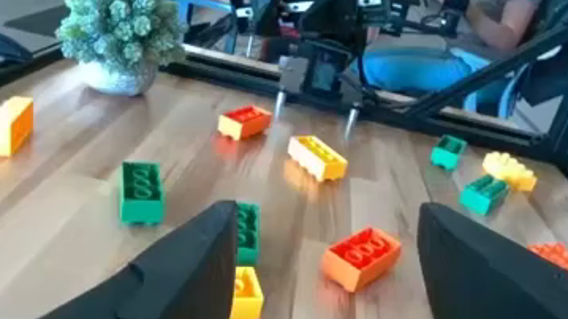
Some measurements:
**Of the green block at pixel x=140, y=172 and the orange-red block at pixel x=358, y=259, how many sit further left in the photo than the orange-red block at pixel x=358, y=259: one or none?**
One.

**Counting pixel columns from the left edge, does the green block at pixel x=140, y=172 sit in a higher-numbered column than the orange-red block at pixel x=358, y=259?**
No.

